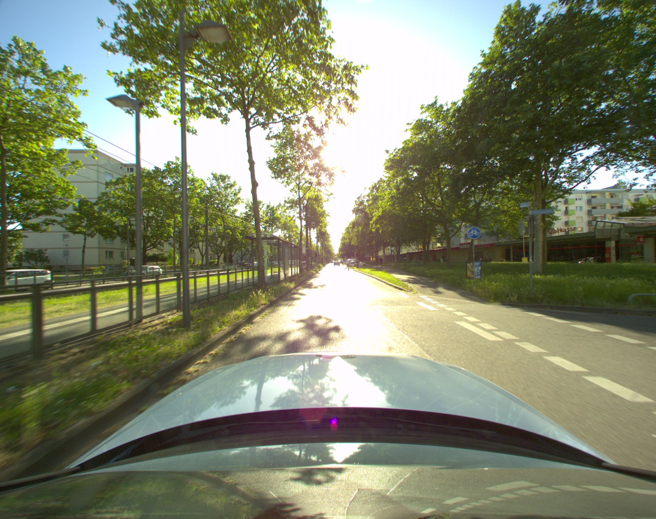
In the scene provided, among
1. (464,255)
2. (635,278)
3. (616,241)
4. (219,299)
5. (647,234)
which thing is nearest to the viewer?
(219,299)

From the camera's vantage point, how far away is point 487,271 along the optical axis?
16868 mm

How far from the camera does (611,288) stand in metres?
7.98

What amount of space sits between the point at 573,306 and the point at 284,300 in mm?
9276

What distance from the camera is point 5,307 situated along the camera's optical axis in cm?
870

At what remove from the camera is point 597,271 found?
14.0m

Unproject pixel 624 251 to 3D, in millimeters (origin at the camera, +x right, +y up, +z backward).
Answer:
(32897, 699, -27698)

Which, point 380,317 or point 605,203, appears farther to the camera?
point 605,203

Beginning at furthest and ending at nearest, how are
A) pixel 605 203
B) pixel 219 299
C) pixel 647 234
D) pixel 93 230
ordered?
pixel 605 203 → pixel 93 230 → pixel 647 234 → pixel 219 299

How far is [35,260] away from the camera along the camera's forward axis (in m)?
38.3

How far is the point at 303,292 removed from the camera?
12.0 metres

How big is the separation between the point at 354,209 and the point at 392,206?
1520 inches

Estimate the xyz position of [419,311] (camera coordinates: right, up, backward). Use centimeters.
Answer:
(254, -153, -714)

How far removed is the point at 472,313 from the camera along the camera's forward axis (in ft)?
22.3

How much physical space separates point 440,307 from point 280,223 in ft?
189

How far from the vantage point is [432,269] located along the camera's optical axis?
21.7 meters

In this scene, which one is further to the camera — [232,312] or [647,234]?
[647,234]

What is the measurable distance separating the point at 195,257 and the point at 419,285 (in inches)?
2804

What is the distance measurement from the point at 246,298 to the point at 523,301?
9.29 metres

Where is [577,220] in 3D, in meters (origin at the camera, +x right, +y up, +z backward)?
(63.87, 9.71, -63.99)

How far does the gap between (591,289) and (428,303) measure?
209 inches

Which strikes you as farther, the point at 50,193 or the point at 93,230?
the point at 93,230

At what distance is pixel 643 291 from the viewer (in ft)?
24.4
